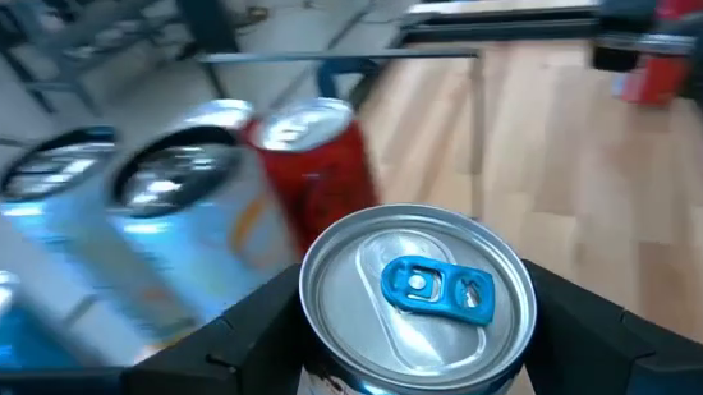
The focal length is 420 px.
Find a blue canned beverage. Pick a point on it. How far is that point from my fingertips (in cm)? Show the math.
Where the fingertips would meet: pixel (410, 283), depth ≈ 11.0 cm
Blue canned beverage: pixel (417, 302), depth ≈ 8.2 cm
Ahead = object depth - fingertip depth = 8.2 - 11.0 = -2.8 cm
Right of the fingertips ≈ -0.1 cm
Down from the fingertips ≈ -0.1 cm
Distance = √(ahead² + right² + down²) = √((-2.8)² + (-0.1)² + (-0.1)²) = 2.8 cm
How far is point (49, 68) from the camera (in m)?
3.112
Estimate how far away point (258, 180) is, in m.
0.164
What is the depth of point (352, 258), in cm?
9.3
